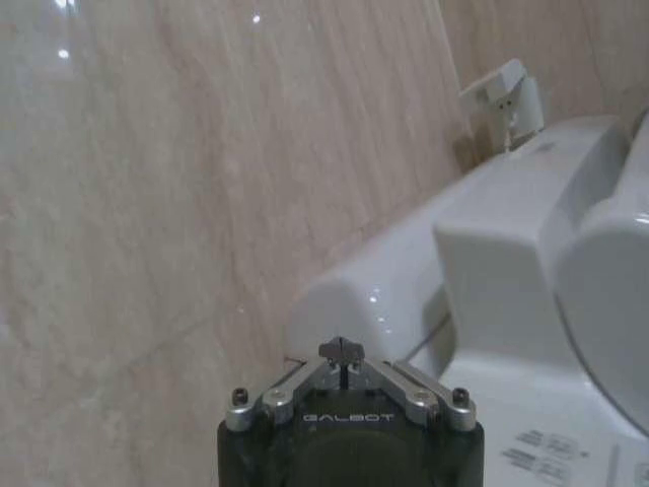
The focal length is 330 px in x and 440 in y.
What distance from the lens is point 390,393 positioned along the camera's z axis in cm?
14.1

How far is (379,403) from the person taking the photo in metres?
0.14

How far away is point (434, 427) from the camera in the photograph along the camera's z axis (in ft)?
0.41

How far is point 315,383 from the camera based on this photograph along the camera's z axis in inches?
5.85

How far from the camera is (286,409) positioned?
12.5 cm

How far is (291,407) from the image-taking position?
0.421ft

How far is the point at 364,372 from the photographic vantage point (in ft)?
0.53

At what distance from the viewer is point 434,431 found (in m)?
0.12
